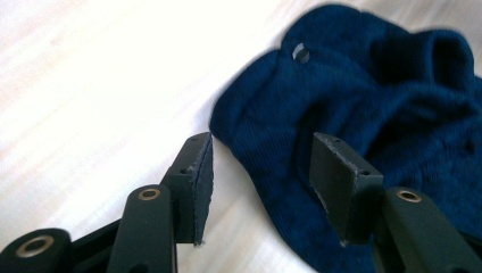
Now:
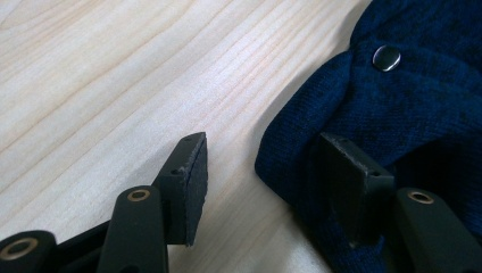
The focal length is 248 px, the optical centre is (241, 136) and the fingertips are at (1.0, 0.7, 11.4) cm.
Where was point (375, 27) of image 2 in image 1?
[296, 34]
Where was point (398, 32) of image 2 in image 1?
[309, 36]
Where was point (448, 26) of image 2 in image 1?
[340, 35]
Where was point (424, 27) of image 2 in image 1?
[326, 35]
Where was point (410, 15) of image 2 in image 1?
[318, 27]
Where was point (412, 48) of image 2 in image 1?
[318, 48]
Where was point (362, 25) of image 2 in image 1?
[289, 33]
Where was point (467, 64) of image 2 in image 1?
[349, 58]
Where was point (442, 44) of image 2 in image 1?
[336, 46]
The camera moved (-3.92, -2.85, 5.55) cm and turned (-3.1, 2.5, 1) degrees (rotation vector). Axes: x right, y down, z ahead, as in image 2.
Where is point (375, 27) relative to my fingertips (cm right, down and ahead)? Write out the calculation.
In image 1: (296, 34)
Lens distortion: small
Corrected for the turn = (296, 34) rotated by (3.1, -2.5, -1) degrees = (284, 18)
Shift in x = 284 - 375 = -91 px
Pixels from centre = 284 - 241 = 43 px
Depth = (focal length * move right - pixels from centre * move ahead) / shift = (248 * (-3.92) - 43 * 5.55) / (-91) = (-972.16 - 238.65) / (-91) = -1210.81 / (-91) = 13.3 cm
Right of the camera = (x - centre x) * depth / focal length = (375 - 241) * 13.3 / 248 = 7.2 cm
Down from the camera = (y - centre y) * depth / focal length = (27 - 136) * 13.3 / 248 = -5.8 cm
From the fingertips = (right, down, depth) - fingertips = (7.2, -5.8, 13.3) - (1.0, 0.7, 11.4) = (6.2, -6.5, 1.9) cm
Is that point where the fingertips would close? no
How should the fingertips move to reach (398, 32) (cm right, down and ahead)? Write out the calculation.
In image 1: (309, 36)
Lens distortion: small
Corrected for the turn = (309, 36) rotated by (3.1, -2.5, -1) degrees = (297, 20)
Shift in x = 297 - 398 = -101 px
Pixels from centre = 297 - 241 = 56 px
Depth = (focal length * move right - pixels from centre * move ahead) / shift = (248 * (-3.92) - 56 * 5.55) / (-101) = (-972.16 - 310.8) / (-101) = -1282.96 / (-101) = 12.7 cm
Right of the camera ~ 8.2 cm
Down from the camera ~ -5.4 cm
From the fingertips = (right, down, depth) - fingertips = (8.2, -5.4, 12.7) - (1.0, 0.7, 11.4) = (7.2, -6.1, 1.3) cm
Is that point where the fingertips would close? no
